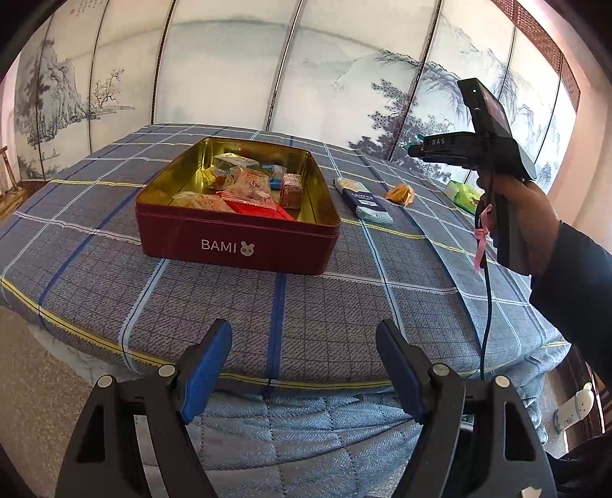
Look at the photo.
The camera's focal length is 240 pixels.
[INFO] point (385, 420) or point (122, 323) nearer camera: point (122, 323)
[INFO] point (234, 118) z-depth (meters): 0.74
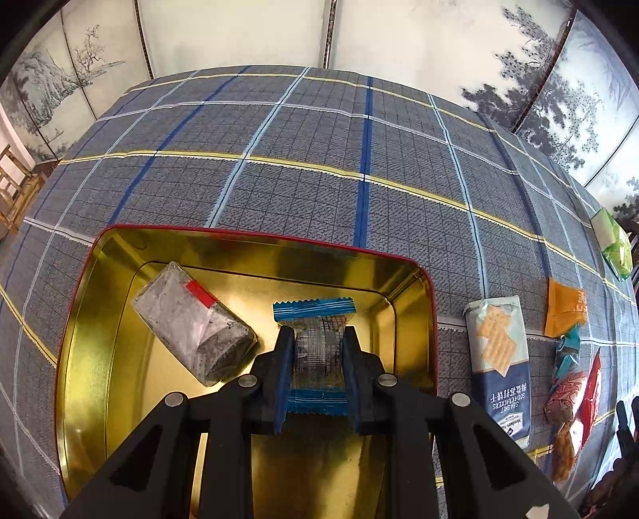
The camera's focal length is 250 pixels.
[INFO] point (344, 107) or point (338, 223) nearer camera: point (338, 223)
[INFO] point (266, 298) z-depth (meters): 0.14
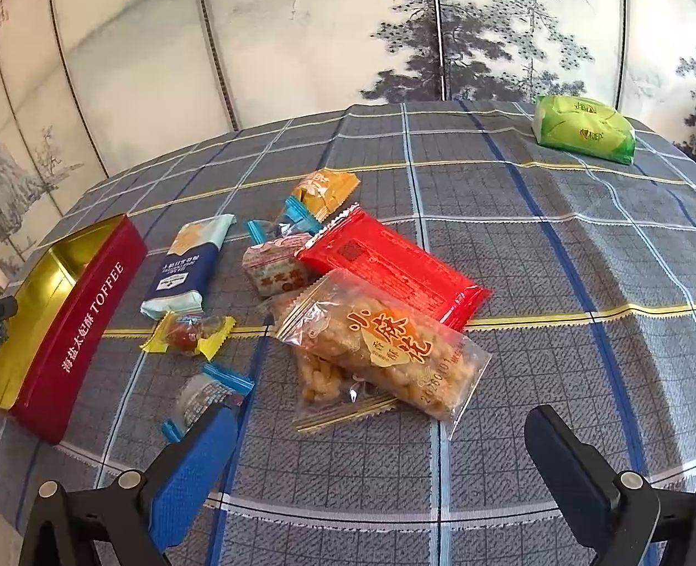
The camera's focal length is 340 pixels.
[INFO] point (470, 159) or point (252, 472) nearer camera: point (252, 472)
[INFO] point (106, 211) z-depth (meters): 0.49
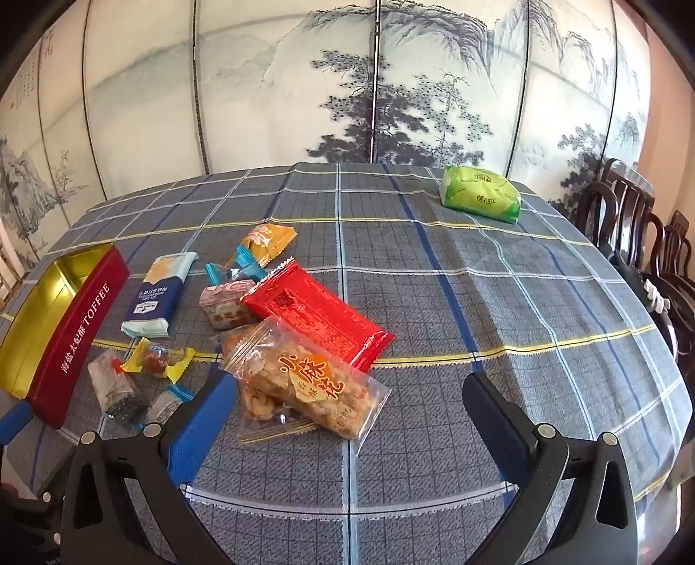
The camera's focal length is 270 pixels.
[INFO] point (239, 324) or point (220, 169) nearer camera: point (239, 324)
[INFO] point (489, 358) z-depth (meters): 0.20
